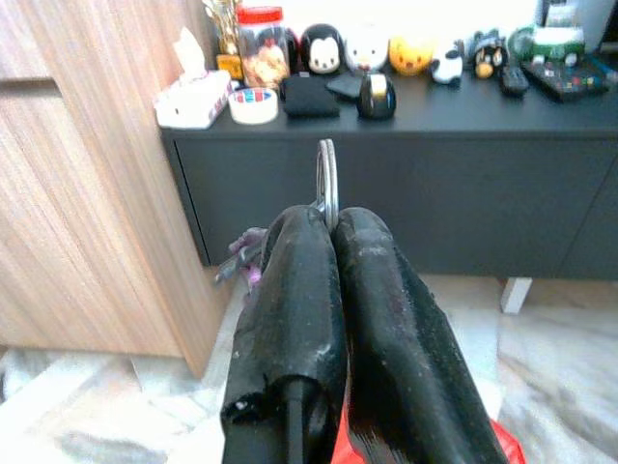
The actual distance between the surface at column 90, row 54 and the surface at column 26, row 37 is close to 8.6 centimeters.
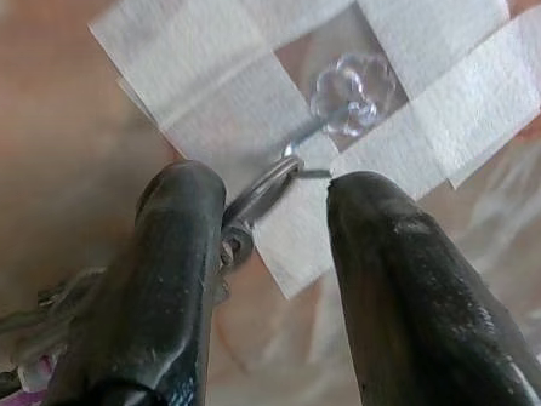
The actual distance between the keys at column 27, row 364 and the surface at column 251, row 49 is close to 10.4 centimeters.
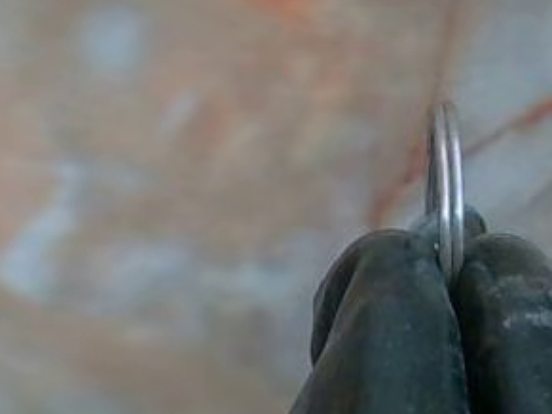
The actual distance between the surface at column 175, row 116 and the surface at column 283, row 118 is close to 2.2 centimeters.
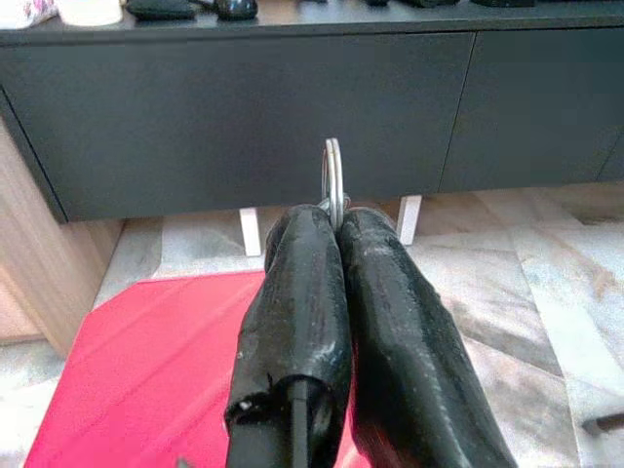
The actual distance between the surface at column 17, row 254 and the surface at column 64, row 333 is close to 19.9 centimeters.
